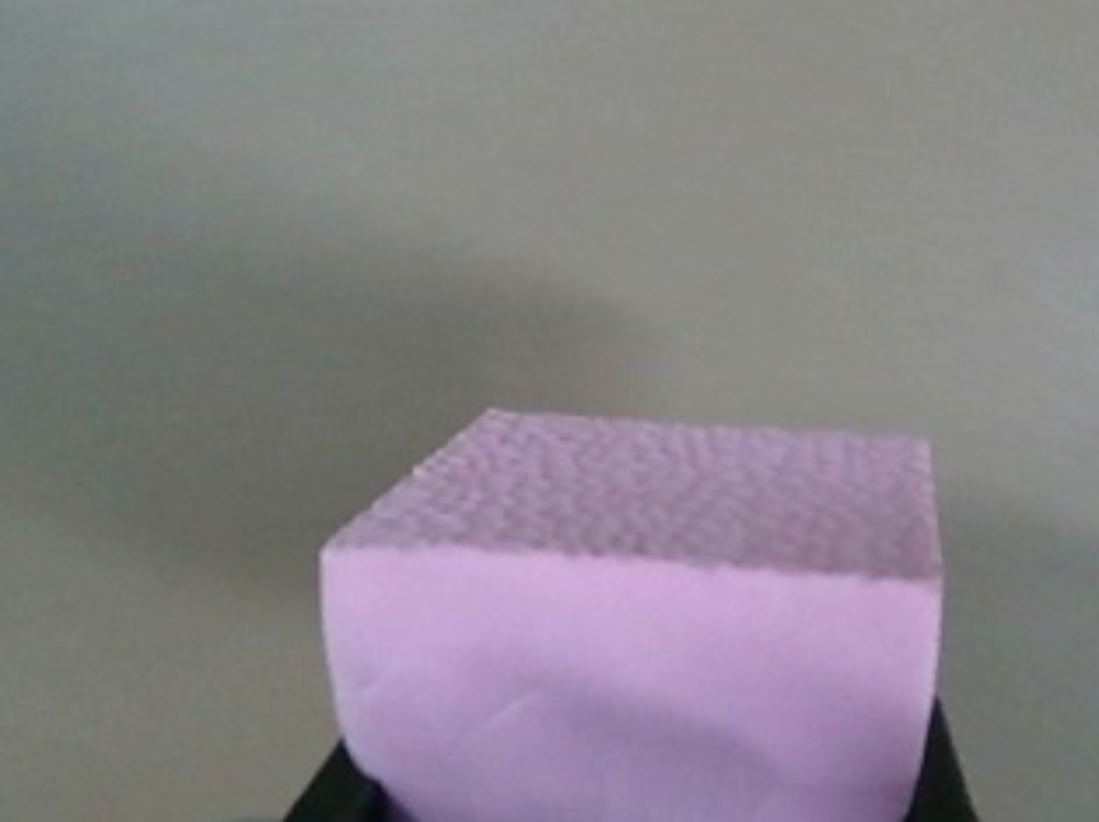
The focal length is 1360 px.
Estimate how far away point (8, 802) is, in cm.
27.1
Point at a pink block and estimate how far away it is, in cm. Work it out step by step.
Pixel: (631, 645)
Edges: (365, 764), (918, 764)
Size in the image = 918 - 365 = 553 px
Actual size: about 5.5 cm
Depth = focal length * actual size / size in the image = 1360 * 5.5 / 553 = 13.5 cm
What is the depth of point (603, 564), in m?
0.125
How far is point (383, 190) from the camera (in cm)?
26.6
